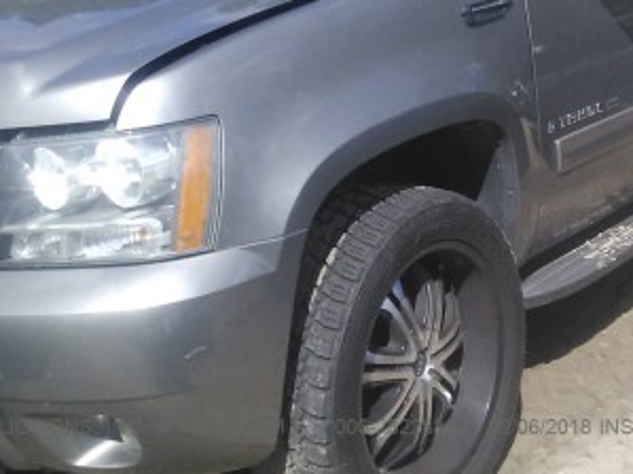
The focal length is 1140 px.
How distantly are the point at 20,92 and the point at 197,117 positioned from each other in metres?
0.37

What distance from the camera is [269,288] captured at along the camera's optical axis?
2.37 meters

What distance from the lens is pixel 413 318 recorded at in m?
2.87

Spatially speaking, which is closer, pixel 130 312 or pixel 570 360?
pixel 130 312

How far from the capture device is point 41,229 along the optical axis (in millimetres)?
2313

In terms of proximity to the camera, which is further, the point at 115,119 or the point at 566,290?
the point at 566,290

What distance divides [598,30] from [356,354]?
1.38 m

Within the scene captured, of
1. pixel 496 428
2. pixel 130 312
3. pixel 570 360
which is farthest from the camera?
pixel 570 360

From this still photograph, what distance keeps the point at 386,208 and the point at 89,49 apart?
0.78 meters

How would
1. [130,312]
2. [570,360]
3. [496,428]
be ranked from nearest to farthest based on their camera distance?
1. [130,312]
2. [496,428]
3. [570,360]

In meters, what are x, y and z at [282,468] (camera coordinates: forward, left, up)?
(2.68, 0.08, -0.53)

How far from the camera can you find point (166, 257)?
2290mm

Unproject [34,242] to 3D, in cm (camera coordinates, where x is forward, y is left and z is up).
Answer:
(232, 57, -1)

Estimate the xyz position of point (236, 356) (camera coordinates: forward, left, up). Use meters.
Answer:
(2.36, 0.16, -0.24)

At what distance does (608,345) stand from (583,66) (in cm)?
123

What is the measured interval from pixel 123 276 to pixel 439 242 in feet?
2.80

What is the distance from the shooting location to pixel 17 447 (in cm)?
246

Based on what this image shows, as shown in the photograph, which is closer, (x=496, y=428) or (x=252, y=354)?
(x=252, y=354)

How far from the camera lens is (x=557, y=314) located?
14.3 ft

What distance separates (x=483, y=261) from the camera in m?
2.95

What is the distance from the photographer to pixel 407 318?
2.86 meters

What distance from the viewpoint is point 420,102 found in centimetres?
270

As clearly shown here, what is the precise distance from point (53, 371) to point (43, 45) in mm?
697
